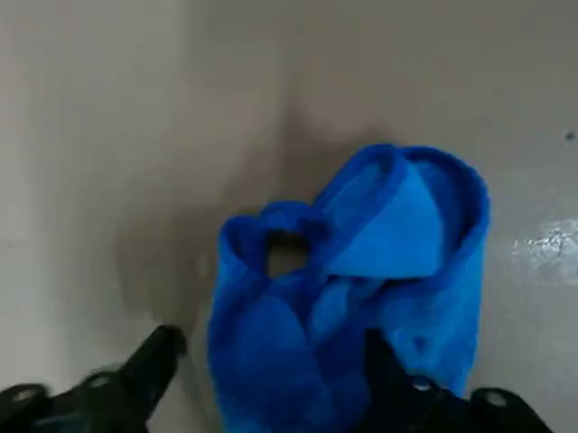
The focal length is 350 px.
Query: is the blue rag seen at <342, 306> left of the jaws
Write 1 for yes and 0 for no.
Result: 0
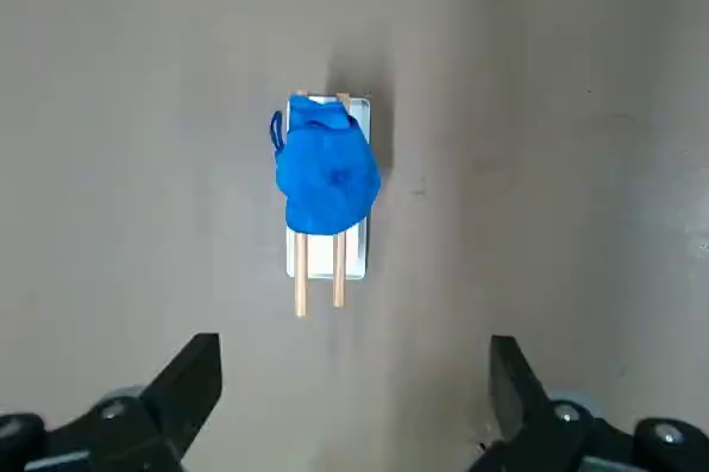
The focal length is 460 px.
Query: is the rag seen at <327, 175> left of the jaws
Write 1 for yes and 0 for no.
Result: 1
